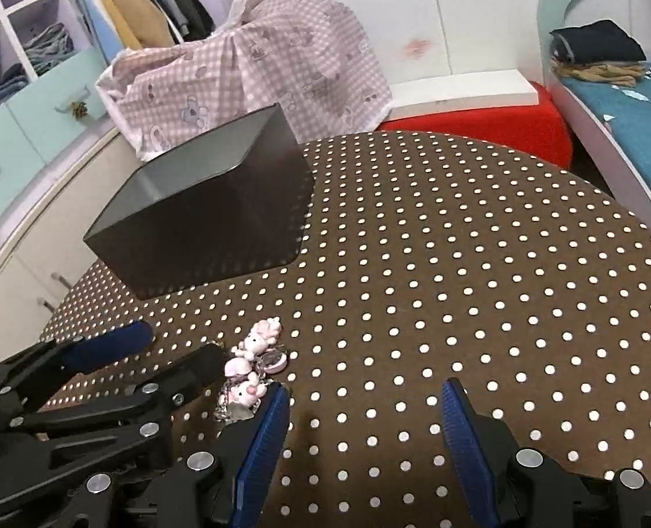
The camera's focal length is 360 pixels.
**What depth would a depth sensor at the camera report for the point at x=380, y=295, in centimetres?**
17.0 centimetres

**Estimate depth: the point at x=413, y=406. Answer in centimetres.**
12.6 centimetres

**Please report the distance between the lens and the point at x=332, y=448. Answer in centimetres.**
12.6 centimetres

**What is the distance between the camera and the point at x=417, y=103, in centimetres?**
110.8 centimetres

